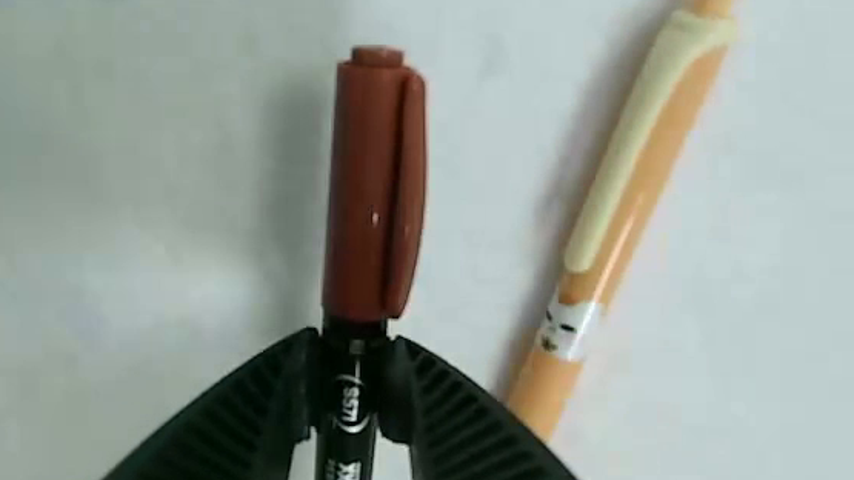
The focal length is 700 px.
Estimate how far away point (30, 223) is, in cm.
14.8
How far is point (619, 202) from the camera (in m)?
0.15
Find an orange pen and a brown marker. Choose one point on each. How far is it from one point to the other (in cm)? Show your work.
Orange pen: pixel (631, 179), depth ≈ 14.5 cm
Brown marker: pixel (370, 191), depth ≈ 11.7 cm
Offset in the image plane ≈ 5.5 cm
Depth offset = 14.5 − 11.7 = 2.8 cm
Straight-line distance = √(offset in the image plane² + depth offset²) = √(5.5² + 2.8²) = 6.2 cm
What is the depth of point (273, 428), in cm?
10.9
